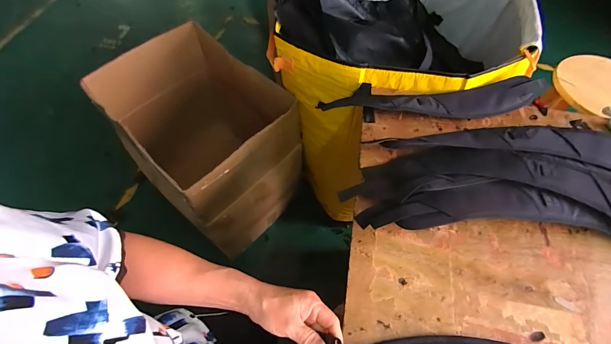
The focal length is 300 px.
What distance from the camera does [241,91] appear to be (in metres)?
1.18

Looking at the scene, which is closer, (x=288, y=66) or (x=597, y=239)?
(x=597, y=239)

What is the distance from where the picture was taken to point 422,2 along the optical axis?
3.277ft

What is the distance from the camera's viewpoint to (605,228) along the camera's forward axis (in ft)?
1.52

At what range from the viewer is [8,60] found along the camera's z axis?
166.2cm

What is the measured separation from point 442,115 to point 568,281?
336 millimetres

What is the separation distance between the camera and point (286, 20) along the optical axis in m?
0.72

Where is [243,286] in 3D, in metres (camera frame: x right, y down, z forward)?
(-0.076, 0.139, 0.363)

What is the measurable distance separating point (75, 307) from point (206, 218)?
0.63 m

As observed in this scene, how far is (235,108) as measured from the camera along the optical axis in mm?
1270

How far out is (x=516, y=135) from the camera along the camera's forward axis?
547 millimetres

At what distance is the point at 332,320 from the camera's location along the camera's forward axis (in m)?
0.35

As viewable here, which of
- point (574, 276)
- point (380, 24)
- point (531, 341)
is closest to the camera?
point (531, 341)

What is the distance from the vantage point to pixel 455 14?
38.86 inches

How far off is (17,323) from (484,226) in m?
0.56

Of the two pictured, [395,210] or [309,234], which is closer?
[395,210]

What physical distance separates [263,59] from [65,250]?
1.92m

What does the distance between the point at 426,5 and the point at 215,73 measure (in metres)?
0.77

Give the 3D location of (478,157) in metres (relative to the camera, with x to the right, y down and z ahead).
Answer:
(0.295, -0.024, 0.511)

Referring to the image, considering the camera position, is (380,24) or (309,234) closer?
(380,24)

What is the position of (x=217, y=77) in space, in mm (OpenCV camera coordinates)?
(-333, -357, 1131)

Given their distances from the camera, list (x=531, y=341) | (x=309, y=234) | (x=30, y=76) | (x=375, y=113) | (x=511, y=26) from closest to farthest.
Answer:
(x=531, y=341) → (x=375, y=113) → (x=511, y=26) → (x=309, y=234) → (x=30, y=76)

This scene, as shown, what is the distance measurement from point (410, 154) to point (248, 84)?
773 mm
